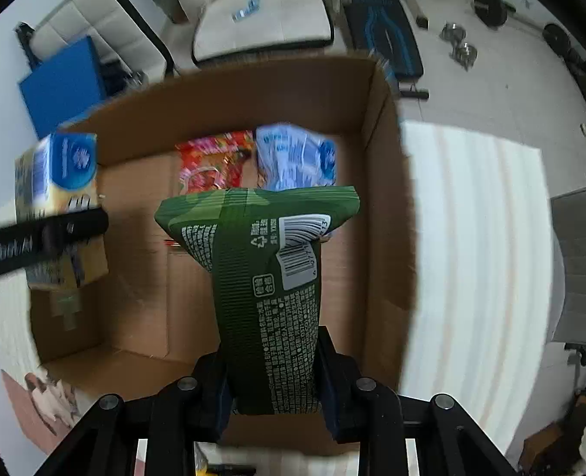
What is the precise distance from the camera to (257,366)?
8.2 cm

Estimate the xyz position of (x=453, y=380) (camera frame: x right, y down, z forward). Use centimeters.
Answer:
(18.1, 15.0, 22.4)

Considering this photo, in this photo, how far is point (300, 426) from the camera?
0.512 ft

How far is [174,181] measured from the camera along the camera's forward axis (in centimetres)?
26.8

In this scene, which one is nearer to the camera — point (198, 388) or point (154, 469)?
point (154, 469)

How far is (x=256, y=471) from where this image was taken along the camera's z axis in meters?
0.24

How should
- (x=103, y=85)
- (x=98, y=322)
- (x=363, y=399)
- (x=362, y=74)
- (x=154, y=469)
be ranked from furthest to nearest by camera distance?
(x=103, y=85)
(x=98, y=322)
(x=362, y=74)
(x=363, y=399)
(x=154, y=469)

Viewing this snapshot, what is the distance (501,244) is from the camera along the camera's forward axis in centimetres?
22.7

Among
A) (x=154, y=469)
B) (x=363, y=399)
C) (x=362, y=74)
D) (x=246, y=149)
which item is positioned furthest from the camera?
(x=246, y=149)

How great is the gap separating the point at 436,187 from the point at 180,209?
24.3cm

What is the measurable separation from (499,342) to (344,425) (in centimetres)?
28.2

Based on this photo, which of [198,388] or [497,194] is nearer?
[198,388]

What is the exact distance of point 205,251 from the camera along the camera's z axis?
7.9 centimetres

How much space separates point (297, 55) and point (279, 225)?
12.5 centimetres

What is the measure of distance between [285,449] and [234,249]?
143 millimetres

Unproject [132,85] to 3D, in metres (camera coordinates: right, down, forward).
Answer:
(-0.486, -0.498, 0.625)

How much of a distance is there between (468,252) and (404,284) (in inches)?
5.88

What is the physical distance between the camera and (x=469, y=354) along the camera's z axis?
22.4cm

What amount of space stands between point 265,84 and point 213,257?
0.469 ft

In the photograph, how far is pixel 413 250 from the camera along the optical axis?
0.13m

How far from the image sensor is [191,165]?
235 millimetres

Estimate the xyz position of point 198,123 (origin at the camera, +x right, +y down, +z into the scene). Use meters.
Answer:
(-0.080, -0.102, 0.207)

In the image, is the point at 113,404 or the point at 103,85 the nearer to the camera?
the point at 113,404
